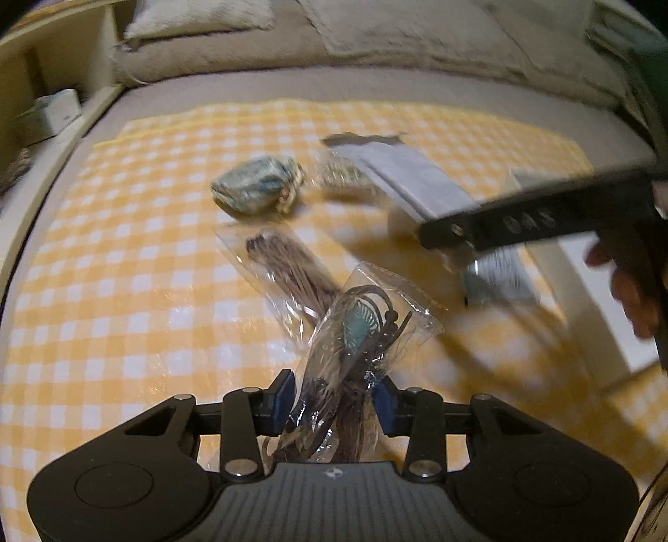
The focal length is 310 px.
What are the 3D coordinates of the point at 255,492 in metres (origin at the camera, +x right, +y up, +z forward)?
(-0.015, -0.037, 0.053)

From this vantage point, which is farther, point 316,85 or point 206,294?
point 316,85

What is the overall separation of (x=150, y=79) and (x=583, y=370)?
959mm

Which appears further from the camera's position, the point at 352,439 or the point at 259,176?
the point at 259,176

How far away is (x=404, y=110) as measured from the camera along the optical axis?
1.539 ft

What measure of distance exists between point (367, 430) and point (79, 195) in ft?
1.432

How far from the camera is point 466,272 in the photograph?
0.879 feet

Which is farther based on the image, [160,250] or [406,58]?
[406,58]

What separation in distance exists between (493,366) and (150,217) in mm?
362

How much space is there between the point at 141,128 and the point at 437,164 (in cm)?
47.4

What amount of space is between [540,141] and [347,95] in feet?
1.337

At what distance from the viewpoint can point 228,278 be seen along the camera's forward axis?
25.2cm

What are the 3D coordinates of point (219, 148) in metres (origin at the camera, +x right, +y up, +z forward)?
(-0.153, 0.211, 0.364)

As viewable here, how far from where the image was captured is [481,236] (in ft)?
0.449

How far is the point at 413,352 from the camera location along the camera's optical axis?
226mm

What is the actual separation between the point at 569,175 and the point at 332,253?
0.512 meters

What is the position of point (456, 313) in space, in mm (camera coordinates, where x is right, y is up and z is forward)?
(108, -8, 257)

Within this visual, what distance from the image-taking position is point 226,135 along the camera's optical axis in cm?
38.3

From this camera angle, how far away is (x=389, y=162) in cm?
19.9

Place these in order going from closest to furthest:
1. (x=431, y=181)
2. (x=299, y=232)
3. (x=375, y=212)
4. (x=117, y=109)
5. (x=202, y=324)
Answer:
1. (x=431, y=181)
2. (x=202, y=324)
3. (x=299, y=232)
4. (x=375, y=212)
5. (x=117, y=109)

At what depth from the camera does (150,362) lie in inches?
7.96

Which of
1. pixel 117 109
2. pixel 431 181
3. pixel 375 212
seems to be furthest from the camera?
pixel 117 109

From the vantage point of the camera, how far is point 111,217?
10.91 inches
